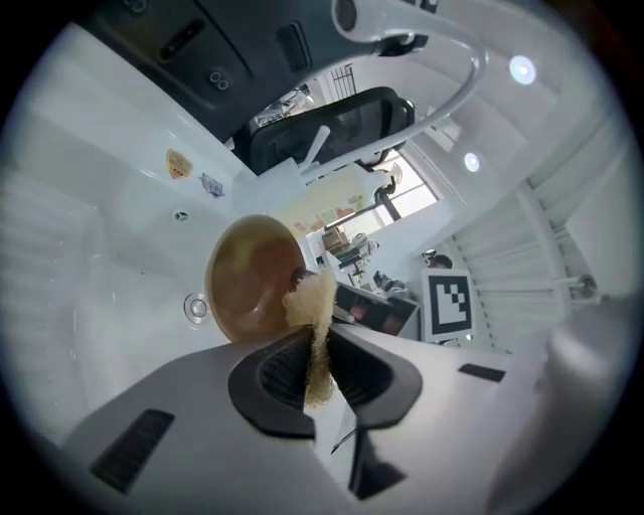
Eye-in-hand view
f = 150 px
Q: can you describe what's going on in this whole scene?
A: a gripper is holding something tan and fuzzy over a white sink with a brown bowl in it. there's a white faucet above, and behind it a bright room with a window and ceiling lights.
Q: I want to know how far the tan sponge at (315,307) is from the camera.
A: 10.6 centimetres.
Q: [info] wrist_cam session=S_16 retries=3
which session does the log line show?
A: session S_16
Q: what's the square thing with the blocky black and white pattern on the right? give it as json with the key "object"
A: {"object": "fiducial marker"}
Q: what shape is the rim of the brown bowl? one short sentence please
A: the rim is round, though it looks oval from this angle.
